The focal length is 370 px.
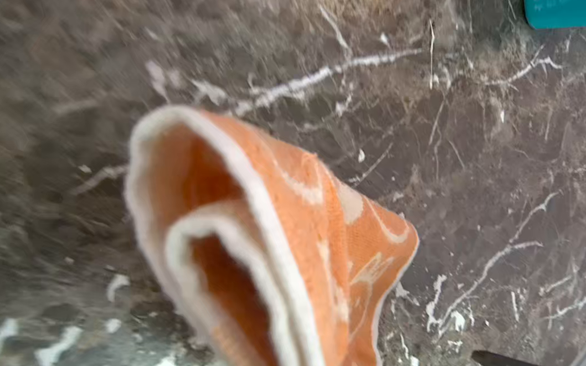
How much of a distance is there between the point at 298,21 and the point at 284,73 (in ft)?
0.115

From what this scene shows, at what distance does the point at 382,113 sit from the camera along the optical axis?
0.293 metres

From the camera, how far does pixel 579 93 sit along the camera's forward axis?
0.519 metres

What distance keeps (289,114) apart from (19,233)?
0.502ft

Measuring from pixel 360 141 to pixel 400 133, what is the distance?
0.149ft

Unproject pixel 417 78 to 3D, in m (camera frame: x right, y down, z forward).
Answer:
(0.107, -0.083, 0.315)

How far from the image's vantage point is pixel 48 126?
0.571 ft

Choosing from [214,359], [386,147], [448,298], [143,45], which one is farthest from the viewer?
[448,298]

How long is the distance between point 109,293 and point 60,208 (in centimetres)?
4.5

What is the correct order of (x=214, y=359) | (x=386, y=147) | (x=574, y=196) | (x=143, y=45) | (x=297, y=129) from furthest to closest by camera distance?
1. (x=574, y=196)
2. (x=386, y=147)
3. (x=297, y=129)
4. (x=214, y=359)
5. (x=143, y=45)

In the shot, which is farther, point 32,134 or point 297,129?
point 297,129

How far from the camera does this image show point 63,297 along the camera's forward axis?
7.03 inches

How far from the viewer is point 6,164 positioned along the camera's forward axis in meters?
0.166

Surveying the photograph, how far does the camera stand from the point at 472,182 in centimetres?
36.7

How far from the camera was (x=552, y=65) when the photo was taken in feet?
1.526

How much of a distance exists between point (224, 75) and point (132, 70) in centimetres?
5.0

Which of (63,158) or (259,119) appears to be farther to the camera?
(259,119)

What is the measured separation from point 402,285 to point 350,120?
139 millimetres

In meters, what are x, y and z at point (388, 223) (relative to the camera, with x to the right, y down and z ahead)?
(0.061, 0.024, 0.235)

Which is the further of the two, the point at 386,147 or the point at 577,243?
the point at 577,243

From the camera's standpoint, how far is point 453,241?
0.351m

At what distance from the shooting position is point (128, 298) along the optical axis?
0.635ft

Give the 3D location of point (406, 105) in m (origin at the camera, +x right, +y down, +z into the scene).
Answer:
(0.095, -0.061, 0.308)
